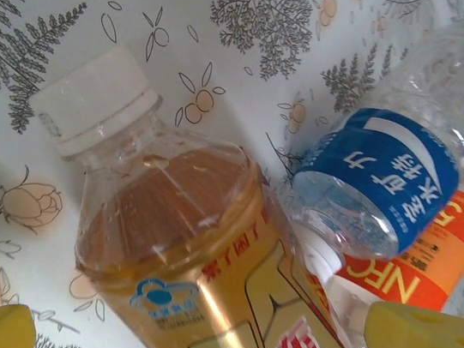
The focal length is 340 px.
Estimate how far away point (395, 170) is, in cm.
14.3
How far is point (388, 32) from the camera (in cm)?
21.0
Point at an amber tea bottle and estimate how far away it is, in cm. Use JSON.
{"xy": [186, 247], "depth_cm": 8.0}
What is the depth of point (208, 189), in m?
0.09
